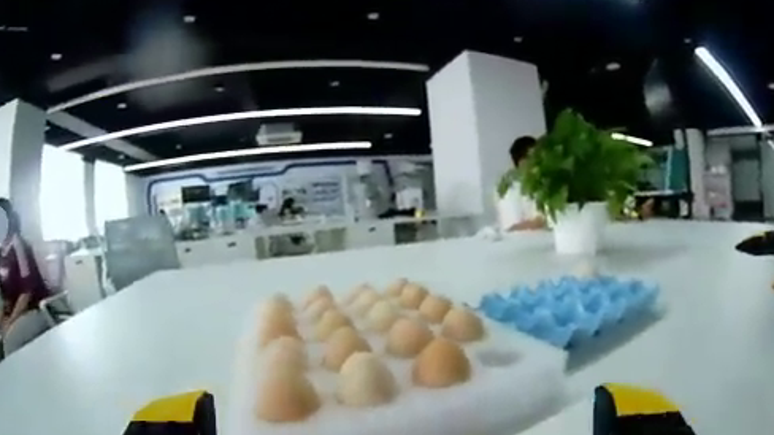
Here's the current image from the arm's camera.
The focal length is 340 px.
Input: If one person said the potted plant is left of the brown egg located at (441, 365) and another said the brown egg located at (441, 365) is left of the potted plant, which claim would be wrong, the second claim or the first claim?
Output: The first claim.
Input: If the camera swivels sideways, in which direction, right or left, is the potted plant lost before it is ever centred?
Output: Left.
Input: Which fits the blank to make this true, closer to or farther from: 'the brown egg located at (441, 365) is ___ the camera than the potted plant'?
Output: Closer to.
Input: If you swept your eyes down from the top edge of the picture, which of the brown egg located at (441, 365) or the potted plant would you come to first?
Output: The potted plant.
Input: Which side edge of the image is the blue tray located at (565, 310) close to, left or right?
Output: Right.
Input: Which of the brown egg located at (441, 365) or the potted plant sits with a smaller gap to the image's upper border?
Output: The potted plant.
